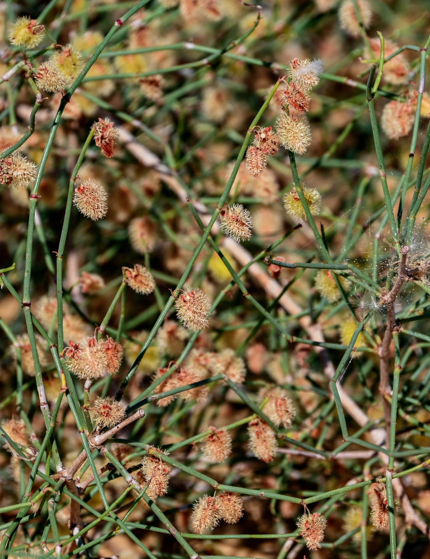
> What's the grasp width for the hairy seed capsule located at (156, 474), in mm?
Around 9 mm, I'd say.
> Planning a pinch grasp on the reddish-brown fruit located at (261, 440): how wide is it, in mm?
Approximately 10 mm.
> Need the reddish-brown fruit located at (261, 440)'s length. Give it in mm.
Around 16 mm, longest side.
